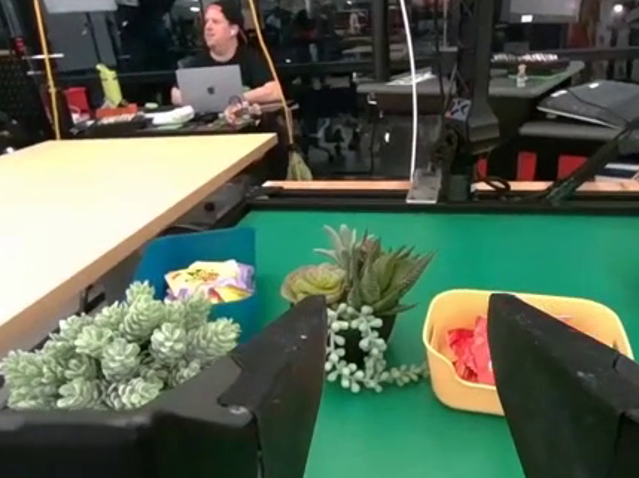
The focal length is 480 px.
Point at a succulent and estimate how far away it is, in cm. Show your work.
Location: (318, 280)
Opposite edges: (283, 283), (343, 283)
Apparent span = 343 - 283 = 60 px
Physical span: about 5.8 cm
Depth = focal length * physical span / apparent span = 480 * 5.8 / 60 = 46.4 cm
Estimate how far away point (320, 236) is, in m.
0.73
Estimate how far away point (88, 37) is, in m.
3.12
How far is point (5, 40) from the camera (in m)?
2.19
